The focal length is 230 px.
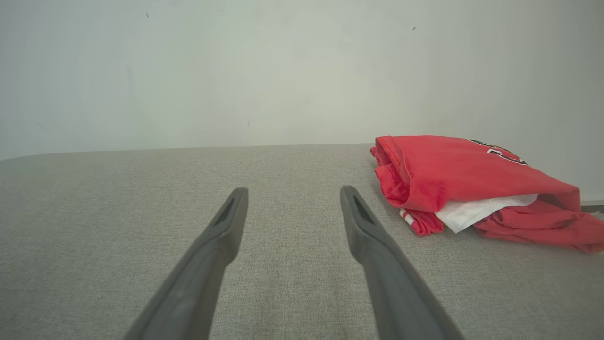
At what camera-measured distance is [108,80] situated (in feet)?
1.798

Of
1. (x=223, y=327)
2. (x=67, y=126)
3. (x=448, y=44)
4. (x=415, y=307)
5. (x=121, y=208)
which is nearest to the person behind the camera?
(x=415, y=307)

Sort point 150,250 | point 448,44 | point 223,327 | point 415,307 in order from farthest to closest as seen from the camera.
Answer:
1. point 448,44
2. point 150,250
3. point 223,327
4. point 415,307

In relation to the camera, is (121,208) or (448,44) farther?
(448,44)

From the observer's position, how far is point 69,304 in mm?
185

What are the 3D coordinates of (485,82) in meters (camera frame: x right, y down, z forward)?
(0.444, -0.252, 0.547)

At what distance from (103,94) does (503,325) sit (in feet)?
2.736

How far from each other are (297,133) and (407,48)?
0.318 m

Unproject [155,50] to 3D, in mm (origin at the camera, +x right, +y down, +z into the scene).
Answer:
(-334, -310, 516)

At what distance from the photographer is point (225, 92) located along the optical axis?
0.564 metres

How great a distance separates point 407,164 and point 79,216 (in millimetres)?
388

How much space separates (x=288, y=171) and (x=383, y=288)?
29.3 centimetres

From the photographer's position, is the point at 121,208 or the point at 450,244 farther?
the point at 121,208

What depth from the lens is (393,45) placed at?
0.510 metres

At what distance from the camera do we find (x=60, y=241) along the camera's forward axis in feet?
0.781

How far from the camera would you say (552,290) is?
18.9cm

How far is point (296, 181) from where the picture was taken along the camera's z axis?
12.87 inches

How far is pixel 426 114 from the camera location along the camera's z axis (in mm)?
587

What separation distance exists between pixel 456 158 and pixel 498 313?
161 millimetres

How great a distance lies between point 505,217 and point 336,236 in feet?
0.524

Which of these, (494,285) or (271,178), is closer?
(494,285)

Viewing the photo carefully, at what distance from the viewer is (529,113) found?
1.910 ft

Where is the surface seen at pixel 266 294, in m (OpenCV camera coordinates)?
(-0.029, 0.090, 0.191)
